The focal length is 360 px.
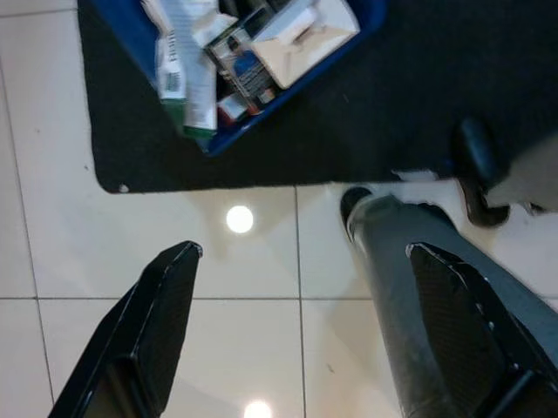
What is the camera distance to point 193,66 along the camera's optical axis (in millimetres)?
453

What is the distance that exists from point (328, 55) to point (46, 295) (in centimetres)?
72.4

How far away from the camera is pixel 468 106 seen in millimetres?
572

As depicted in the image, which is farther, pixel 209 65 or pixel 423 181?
pixel 423 181

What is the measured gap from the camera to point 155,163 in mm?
650

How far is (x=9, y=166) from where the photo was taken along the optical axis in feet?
2.341

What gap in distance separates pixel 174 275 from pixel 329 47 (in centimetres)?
43.9

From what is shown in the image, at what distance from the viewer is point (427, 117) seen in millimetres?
581

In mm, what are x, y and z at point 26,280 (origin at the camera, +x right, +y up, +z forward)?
(-535, -153, 739)

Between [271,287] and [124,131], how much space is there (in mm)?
399

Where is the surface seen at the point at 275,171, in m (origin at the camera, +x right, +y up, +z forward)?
(-0.011, 0.065, 0.629)

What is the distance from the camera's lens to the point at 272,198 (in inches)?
25.15

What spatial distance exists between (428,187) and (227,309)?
0.427 meters

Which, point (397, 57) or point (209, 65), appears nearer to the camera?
point (209, 65)

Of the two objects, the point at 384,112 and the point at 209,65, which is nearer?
the point at 209,65

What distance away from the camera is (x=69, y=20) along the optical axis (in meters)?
0.652

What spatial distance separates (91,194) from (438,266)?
0.722 meters

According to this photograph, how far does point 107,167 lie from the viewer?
666 millimetres

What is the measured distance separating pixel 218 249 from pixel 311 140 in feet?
0.870

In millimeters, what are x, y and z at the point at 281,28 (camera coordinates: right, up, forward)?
(0, 211, 415)

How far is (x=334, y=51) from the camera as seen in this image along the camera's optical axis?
1.648 ft
